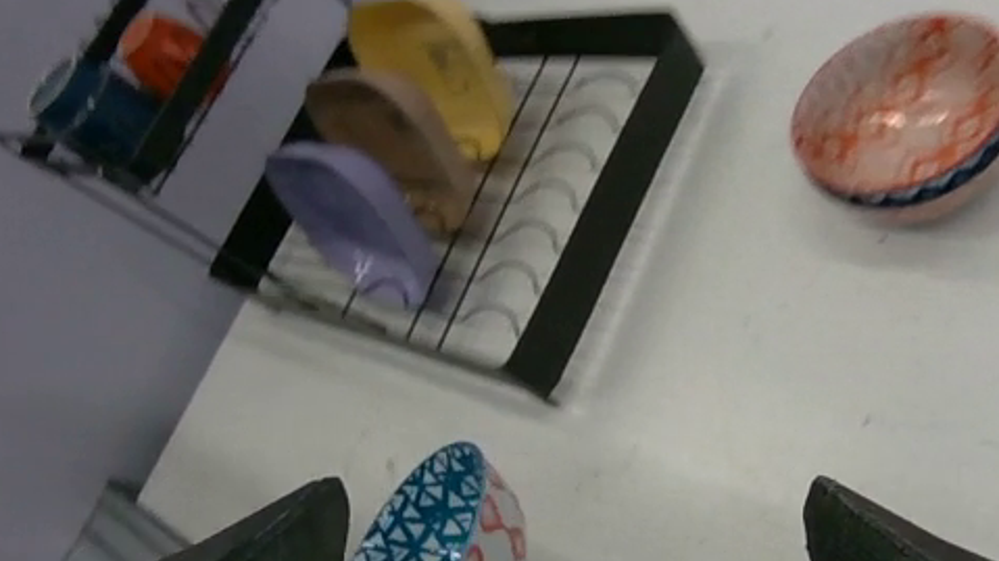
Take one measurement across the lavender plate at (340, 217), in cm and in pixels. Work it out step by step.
Actual size ≈ 15.0 cm
Edge pixels: (297, 142), (422, 298)
Apparent size = sqrt((422 - 297)^2 + (298 - 142)^2) = 200 px
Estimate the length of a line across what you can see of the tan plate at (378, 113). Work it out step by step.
Actual size ≈ 13.7 cm
Edge pixels: (327, 73), (470, 201)
Apparent size = sqrt((470 - 327)^2 + (201 - 73)^2) = 192 px
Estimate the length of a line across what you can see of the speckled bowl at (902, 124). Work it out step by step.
Actual size ≈ 11.8 cm
Edge pixels: (864, 207), (951, 16)
Apparent size = sqrt((951 - 864)^2 + (207 - 16)^2) = 210 px
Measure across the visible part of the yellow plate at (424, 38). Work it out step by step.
Actual size ≈ 14.1 cm
Edge pixels: (372, 0), (508, 117)
Apparent size = sqrt((508 - 372)^2 + (117 - 0)^2) = 179 px
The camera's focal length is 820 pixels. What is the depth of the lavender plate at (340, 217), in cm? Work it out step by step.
Depth = focal length * actual size / apparent size = 820 * 15.0 / 200 = 61.5 cm
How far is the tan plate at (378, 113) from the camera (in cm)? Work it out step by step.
Depth = focal length * actual size / apparent size = 820 * 13.7 / 192 = 58.5 cm
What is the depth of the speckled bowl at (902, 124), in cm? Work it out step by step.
Depth = focal length * actual size / apparent size = 820 * 11.8 / 210 = 46.1 cm
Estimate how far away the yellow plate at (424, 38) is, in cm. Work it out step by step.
Depth = focal length * actual size / apparent size = 820 * 14.1 / 179 = 64.6 cm
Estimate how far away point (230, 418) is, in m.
0.762
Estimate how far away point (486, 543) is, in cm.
33.3
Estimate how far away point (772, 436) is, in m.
0.473
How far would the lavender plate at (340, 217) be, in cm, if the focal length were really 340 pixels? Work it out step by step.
Depth = focal length * actual size / apparent size = 340 * 15.0 / 200 = 25.5 cm
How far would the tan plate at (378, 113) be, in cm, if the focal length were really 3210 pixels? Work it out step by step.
Depth = focal length * actual size / apparent size = 3210 * 13.7 / 192 = 229.0 cm
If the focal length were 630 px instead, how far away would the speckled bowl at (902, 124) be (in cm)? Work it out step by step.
Depth = focal length * actual size / apparent size = 630 * 11.8 / 210 = 35.4 cm
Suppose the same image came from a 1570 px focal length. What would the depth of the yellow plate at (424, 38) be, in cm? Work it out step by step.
Depth = focal length * actual size / apparent size = 1570 * 14.1 / 179 = 123.7 cm
